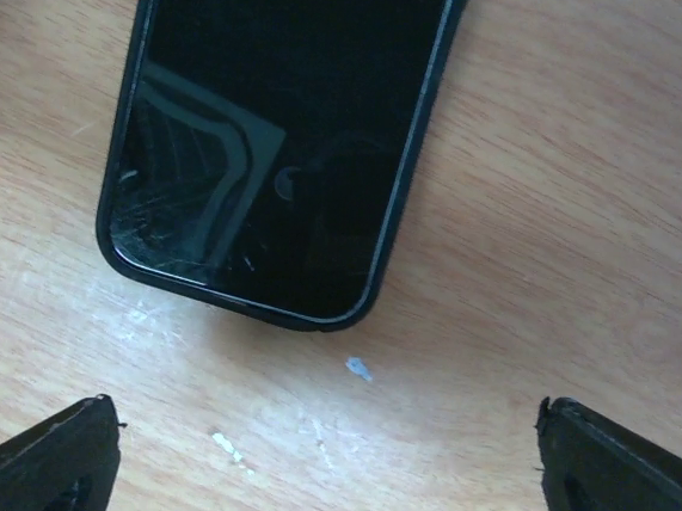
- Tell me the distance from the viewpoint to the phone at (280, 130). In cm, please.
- Approximately 11.8 centimeters.
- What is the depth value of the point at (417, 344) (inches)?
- Approximately 5.3 inches.
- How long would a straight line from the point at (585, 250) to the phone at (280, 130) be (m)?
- Approximately 0.090 meters.
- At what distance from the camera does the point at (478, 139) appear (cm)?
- Approximately 12.8 centimeters.
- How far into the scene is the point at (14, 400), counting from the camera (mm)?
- Approximately 133 millimeters.
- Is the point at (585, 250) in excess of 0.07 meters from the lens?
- Yes.
